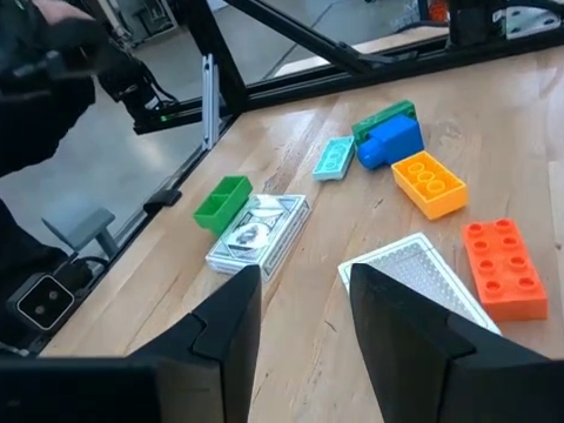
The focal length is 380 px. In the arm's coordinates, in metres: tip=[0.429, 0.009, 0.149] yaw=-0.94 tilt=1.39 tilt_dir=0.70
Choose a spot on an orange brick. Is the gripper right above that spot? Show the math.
Orange brick: pixel (512, 294)
Where the gripper would land: below the picture
Error right in the picture ≈ 0.090 m
Error up in the picture ≈ 0.071 m
Picture right, in the arm's axes = (cos(yaw), sin(yaw)) = (cos(-0.94), sin(-0.94)) = (0.590, -0.808)
Picture up, in the arm's axes = (-sin(yaw), cos(yaw)) = (0.808, 0.590)
Move = error right · picture right + error up · picture up = 0.090 · (0.590, -0.808) + 0.071 · (0.808, 0.590) = (0.110, -0.031) m
New position = tip + move = (0.429, 0.009) + (0.110, -0.031) = (0.539, -0.022) m
Length of the move = √(0.110² + (-0.031)²) = 0.114 m
Lined up (within 0.02 m)? 0.114 ≥ 0.02, so no
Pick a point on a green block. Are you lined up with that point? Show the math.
Green block: pixel (214, 215)
Where the gripper would land: below the picture
Error right in the picture ≈ -0.102 m
Error up in the picture ≈ 0.225 m
Picture right, in the arm's axes = (cos(yaw), sin(yaw)) = (cos(-0.94), sin(-0.94)) = (0.590, -0.808)
Picture up, in the arm's axes = (-sin(yaw), cos(yaw)) = (0.808, 0.590)
Move = error right · picture right + error up · picture up = -0.102 · (0.590, -0.808) + 0.225 · (0.808, 0.590) = (0.122, 0.215) m
New position = tip + move = (0.429, 0.009) + (0.122, 0.215) = (0.551, 0.224) m
Length of the move = √(0.122² + 0.215²) = 0.247 m
Lined up (within 0.02 m)? 0.247 ≥ 0.02, so no
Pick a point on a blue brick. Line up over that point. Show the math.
Blue brick: pixel (391, 145)
Where the gripper would land: below the picture
Error right in the picture ≈ 0.077 m
Error up in the picture ≈ 0.257 m
Picture right, in the arm's axes = (cos(yaw), sin(yaw)) = (cos(-0.94), sin(-0.94)) = (0.590, -0.808)
Picture up, in the arm's axes = (-sin(yaw), cos(yaw)) = (0.808, 0.590)
Move = error right · picture right + error up · picture up = 0.077 · (0.590, -0.808) + 0.257 · (0.808, 0.590) = (0.253, 0.089) m
New position = tip + move = (0.429, 0.009) + (0.253, 0.089) = (0.682, 0.098) m
Length of the move = √(0.253² + 0.089²) = 0.268 m
Lined up already (within 0.02 m)? 0.268 ≥ 0.02, so no
